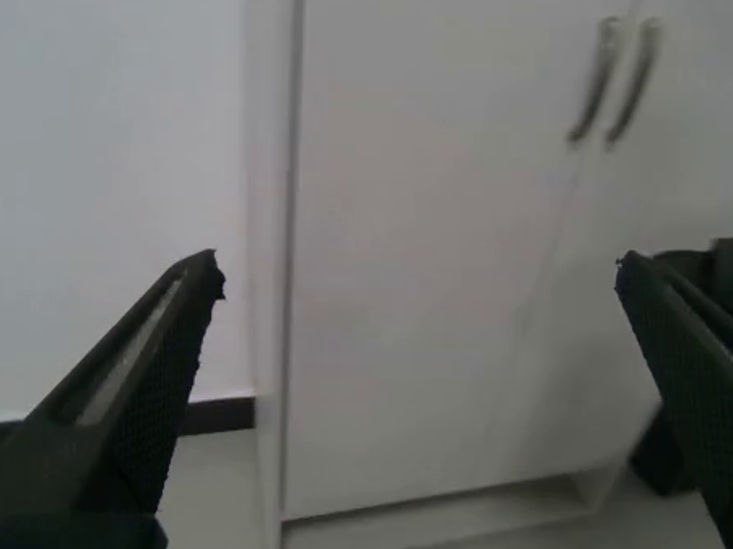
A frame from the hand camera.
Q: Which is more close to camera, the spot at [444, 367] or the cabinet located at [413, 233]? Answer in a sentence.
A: The nearer one is the cabinet located at [413, 233].
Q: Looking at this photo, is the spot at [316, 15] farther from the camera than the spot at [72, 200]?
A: no
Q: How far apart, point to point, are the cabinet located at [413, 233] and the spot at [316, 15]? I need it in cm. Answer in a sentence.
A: The distance is about 15.4 cm.
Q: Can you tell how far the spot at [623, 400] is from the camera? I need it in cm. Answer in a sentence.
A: It's 55.8 cm away.
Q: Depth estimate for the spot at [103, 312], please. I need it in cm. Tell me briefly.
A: Roughly 59.1 cm.
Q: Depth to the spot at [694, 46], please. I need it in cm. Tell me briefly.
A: 36.6 cm.
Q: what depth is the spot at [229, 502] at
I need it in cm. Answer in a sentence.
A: It's 67.9 cm away.
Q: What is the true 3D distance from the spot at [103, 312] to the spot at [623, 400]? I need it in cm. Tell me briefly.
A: roughly 57.8 cm
